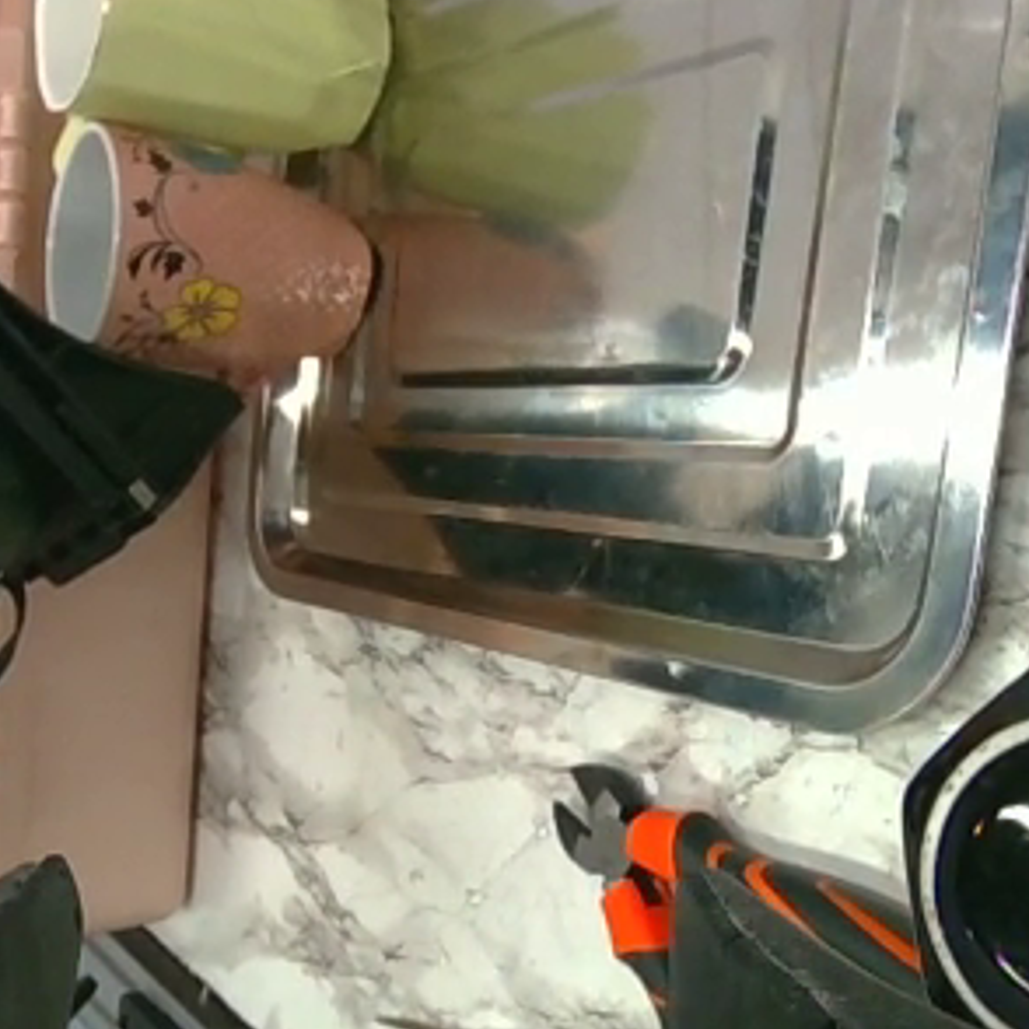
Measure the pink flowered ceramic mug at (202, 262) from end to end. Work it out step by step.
Real span ≈ 12.0 cm
Endpoints: (49, 221), (363, 307)
Span in the image = √((363 - 49)² + (307 - 221)²) = 326 px
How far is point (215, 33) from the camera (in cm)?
45.3
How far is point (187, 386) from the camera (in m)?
0.484
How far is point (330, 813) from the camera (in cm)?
54.9
